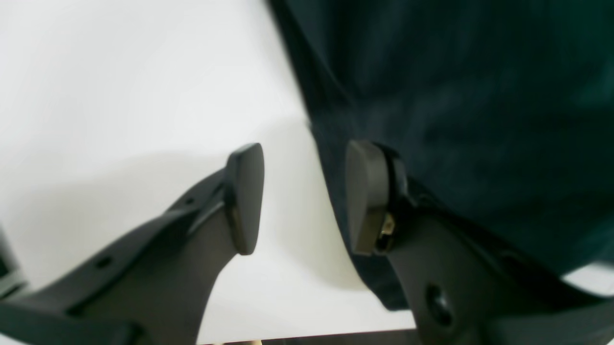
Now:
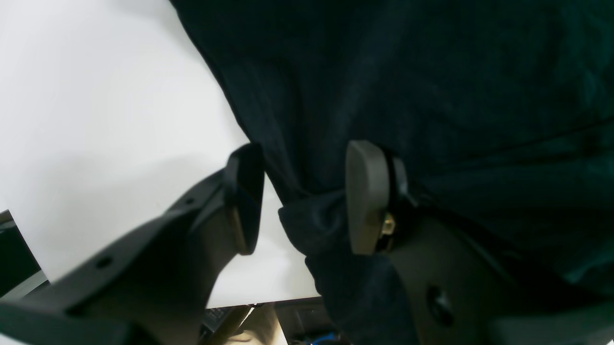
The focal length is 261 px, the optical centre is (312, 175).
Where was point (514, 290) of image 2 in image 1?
on the gripper
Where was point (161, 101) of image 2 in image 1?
[196, 133]
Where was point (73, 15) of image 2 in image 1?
[105, 37]
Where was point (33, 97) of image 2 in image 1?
[41, 115]
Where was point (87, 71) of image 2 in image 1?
[113, 95]
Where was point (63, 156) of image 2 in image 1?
[67, 180]
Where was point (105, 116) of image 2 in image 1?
[126, 142]
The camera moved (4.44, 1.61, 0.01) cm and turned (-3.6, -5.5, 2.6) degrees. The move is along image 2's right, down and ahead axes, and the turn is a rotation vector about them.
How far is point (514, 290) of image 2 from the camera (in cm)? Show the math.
Match in image 1: it moves with the camera, so can't triangulate
Depth: about 5.0 cm
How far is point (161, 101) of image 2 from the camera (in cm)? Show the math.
Match in image 1: (196, 133)
Lens distortion: small
Corrected for the turn = (196, 133) rotated by (3.6, 5.5, -2.6) degrees = (222, 123)
Parallax in x = 222 - 161 = 61 px
Pixels from centre = 222 - 312 = -90 px
Depth = (focal length * move right - pixels from centre * move ahead) / parallax = (261 * 4.44 - (-90) * 0.01) / 61 = (1158.84 - (-0.9)) / 61 = 1159.74 / 61 = 19.0 cm
